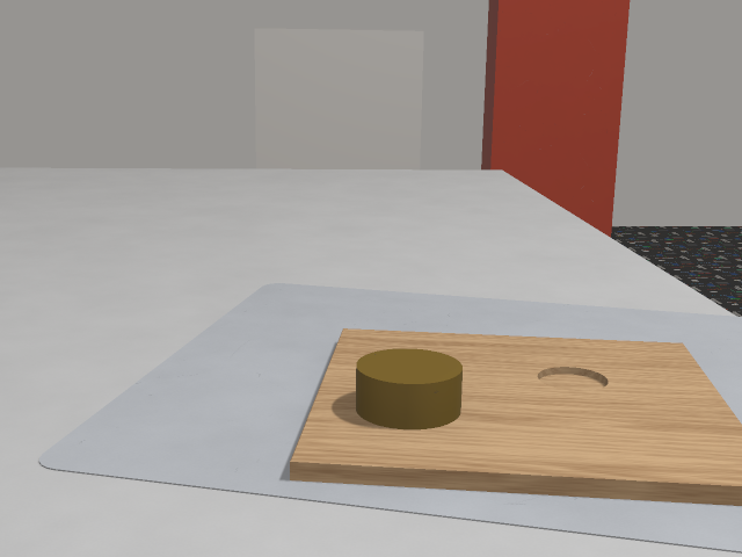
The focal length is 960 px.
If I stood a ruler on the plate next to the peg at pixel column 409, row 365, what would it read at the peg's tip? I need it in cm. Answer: 2.0 cm.
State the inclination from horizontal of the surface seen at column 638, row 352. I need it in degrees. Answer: 0°.
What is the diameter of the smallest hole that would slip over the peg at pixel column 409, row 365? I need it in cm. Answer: 4.6 cm.
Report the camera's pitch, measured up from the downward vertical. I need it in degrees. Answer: 76°.
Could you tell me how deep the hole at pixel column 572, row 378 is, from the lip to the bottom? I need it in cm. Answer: 0.4 cm.
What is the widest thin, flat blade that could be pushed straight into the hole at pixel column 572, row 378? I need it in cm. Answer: 3.3 cm.
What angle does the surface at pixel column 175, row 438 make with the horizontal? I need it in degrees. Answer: 0°.
